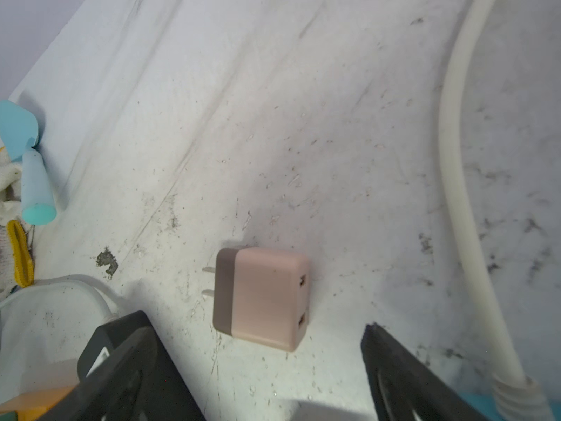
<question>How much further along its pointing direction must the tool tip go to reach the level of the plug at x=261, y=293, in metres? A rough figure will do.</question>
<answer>Approximately 0.02 metres.</answer>
